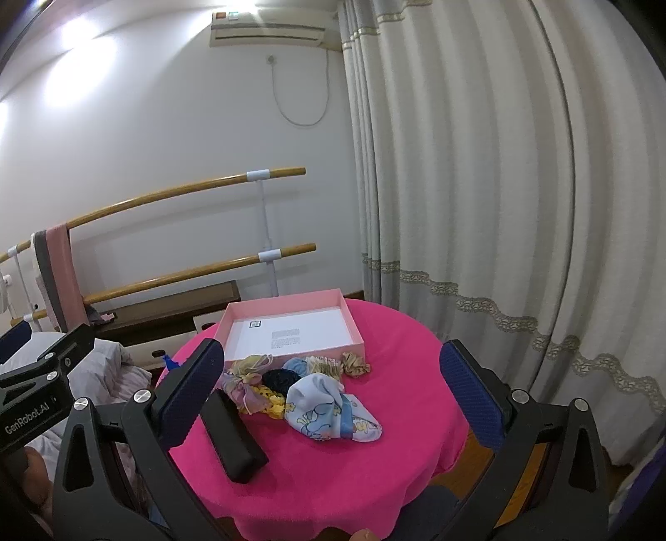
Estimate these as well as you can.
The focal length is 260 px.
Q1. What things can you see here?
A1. I can see a pink-covered table, a pink and white box, small fabric items, a black case, curtains, wooden rails, an air conditioner and gripper jaws.

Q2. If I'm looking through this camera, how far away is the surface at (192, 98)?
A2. About 1311 mm.

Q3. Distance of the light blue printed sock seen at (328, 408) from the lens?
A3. About 316 mm.

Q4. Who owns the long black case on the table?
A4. The photo can't show who owns it.

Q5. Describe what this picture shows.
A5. Two black gripper jaws reach toward a round table with a bright pink cloth, holding a box and small fabric items, in a white-walled room with long curtains and wooden rails.

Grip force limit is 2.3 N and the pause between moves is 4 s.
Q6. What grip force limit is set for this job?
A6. 2.3 N

